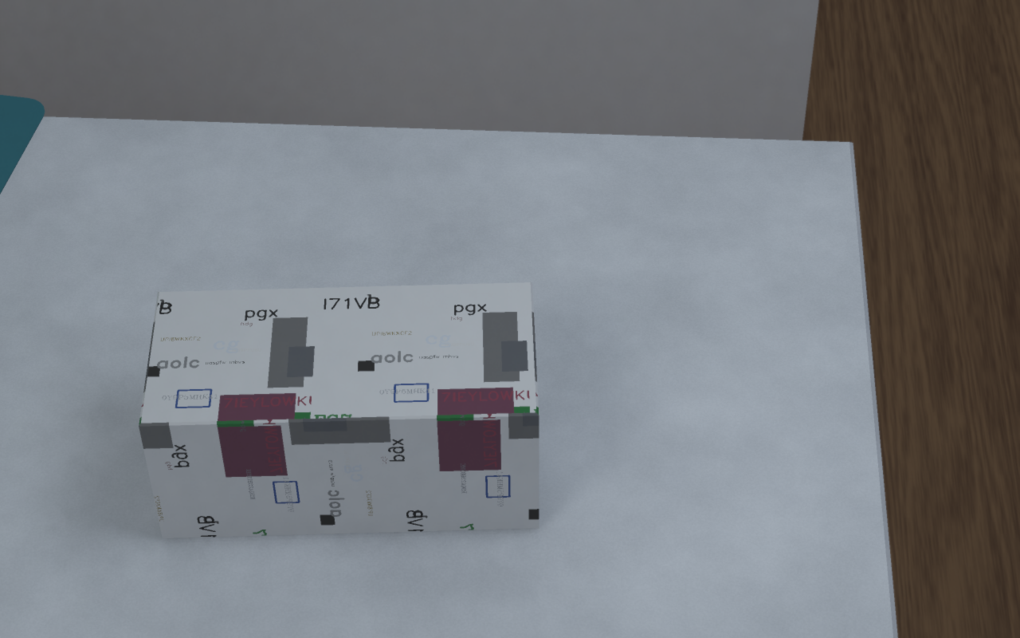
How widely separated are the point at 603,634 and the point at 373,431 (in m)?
0.112

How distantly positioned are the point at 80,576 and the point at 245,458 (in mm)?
81

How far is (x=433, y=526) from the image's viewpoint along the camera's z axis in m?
0.762

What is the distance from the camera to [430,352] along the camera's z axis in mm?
742

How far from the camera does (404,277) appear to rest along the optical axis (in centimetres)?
86.5

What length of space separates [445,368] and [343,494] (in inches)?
2.45

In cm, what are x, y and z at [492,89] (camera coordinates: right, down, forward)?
(-1.1, -14.7, 128.5)

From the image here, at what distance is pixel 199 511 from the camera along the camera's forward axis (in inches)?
29.62

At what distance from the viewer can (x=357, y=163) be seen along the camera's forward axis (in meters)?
0.918

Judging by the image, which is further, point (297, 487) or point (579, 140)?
point (579, 140)

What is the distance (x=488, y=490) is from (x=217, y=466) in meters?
0.101

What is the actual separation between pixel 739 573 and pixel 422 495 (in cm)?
12.2

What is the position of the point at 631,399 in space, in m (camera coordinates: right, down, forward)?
(0.049, 0.033, 0.812)

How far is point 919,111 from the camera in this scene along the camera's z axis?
7.305 feet

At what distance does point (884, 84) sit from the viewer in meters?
2.260

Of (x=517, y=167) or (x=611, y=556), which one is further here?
(x=517, y=167)

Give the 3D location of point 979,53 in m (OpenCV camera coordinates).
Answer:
(0.539, -0.305, 2.300)

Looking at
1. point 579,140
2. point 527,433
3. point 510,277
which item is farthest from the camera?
point 579,140

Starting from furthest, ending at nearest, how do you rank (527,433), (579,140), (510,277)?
(579,140) > (510,277) > (527,433)

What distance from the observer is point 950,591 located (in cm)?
175.7

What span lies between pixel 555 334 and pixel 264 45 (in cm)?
50.0

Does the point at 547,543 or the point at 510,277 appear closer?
the point at 547,543

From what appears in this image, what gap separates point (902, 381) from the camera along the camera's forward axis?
193.6 centimetres
